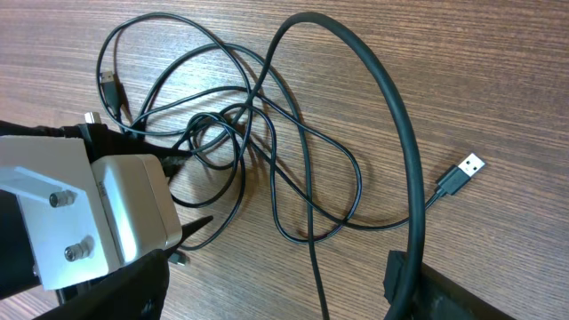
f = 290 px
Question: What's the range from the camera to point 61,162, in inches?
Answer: Around 5.0 inches.

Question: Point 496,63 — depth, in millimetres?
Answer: Around 189 millimetres.

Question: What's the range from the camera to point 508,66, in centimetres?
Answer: Around 18.7 centimetres.

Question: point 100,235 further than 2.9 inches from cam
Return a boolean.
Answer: True

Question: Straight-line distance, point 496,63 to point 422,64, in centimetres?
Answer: Around 4.5 centimetres.

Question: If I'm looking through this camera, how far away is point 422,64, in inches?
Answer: Around 8.0 inches.

